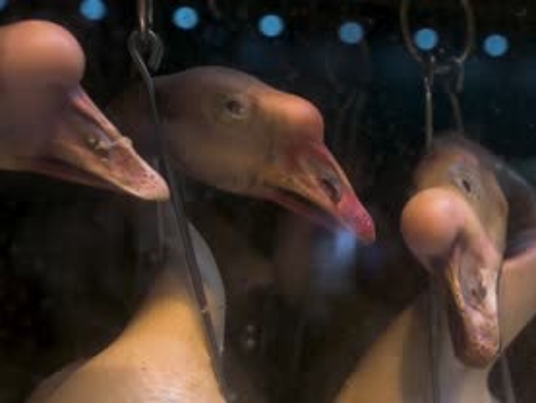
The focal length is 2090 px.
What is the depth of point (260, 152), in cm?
119.5
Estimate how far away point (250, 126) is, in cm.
119.1
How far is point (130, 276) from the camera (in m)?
1.224
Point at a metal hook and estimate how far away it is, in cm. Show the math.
Pixel: (175, 192)
Edge pixels: (140, 2), (221, 382)
Apparent span = √((221 - 140)² + (382 - 2)²) = 389 px
Physical span ≈ 21.4 cm
Distance from the camera = focal length · physical span / apparent span = 2090 · 21.4 / 389 = 115.0 cm
